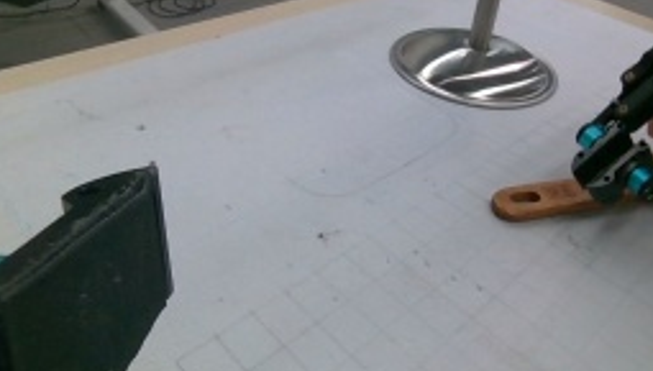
The spot at (295, 282) — depth? Report lengths in cm. Roughly is fine. Number only.
28

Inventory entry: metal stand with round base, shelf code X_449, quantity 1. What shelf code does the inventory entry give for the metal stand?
The shelf code given for the metal stand is X_449.

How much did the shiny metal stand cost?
The photo doesn't show what the metal stand cost, so I can't tell.

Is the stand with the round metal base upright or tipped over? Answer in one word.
Upright

Is the spot at (431, 252) nearer than 20 centimetres to the camera or not? Answer yes or no.
no

Estimate the camera's range to the spot at (300, 328). Report lengths in cm. Roughly is fine. Number only.
26

Range to the handle near (539, 200)? Report lengths in cm. Roughly is fine. Number only.
33

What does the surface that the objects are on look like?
It is a white tabletop with faint grid lines and some dark marks on it.

